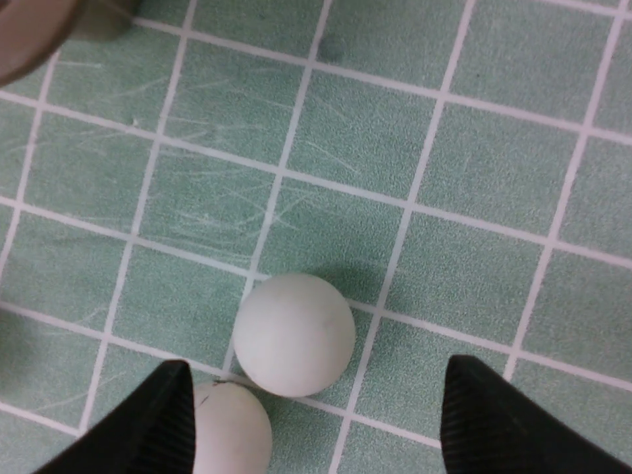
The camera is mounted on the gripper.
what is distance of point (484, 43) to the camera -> 21 centimetres
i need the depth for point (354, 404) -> 22 centimetres
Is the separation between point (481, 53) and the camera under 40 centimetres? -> Yes
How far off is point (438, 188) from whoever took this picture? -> 21 centimetres
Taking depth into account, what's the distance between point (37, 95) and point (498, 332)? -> 19 centimetres
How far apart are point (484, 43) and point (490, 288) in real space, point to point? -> 9 centimetres
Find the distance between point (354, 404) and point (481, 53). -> 13 centimetres
